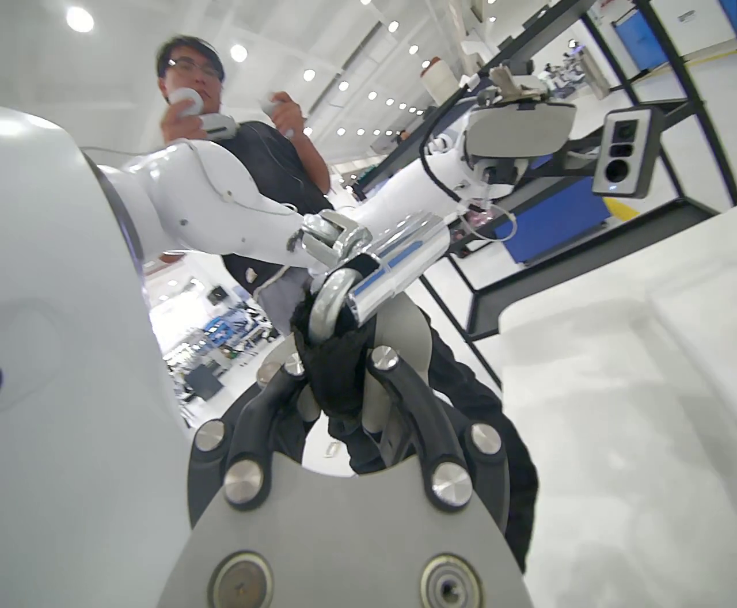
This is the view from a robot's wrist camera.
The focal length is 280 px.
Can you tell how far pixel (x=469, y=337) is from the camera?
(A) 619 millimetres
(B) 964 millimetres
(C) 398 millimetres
B
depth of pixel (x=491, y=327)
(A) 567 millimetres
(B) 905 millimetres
B
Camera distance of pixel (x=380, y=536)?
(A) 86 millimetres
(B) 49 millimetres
B
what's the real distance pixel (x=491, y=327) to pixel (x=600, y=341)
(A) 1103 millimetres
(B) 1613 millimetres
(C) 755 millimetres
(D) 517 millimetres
D
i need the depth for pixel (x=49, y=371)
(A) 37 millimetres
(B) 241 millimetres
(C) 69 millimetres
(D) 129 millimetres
D
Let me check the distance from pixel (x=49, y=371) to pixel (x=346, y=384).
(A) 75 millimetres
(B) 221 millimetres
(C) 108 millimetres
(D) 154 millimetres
D
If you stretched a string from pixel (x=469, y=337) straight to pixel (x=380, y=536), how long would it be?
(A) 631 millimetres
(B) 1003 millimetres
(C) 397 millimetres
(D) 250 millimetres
B
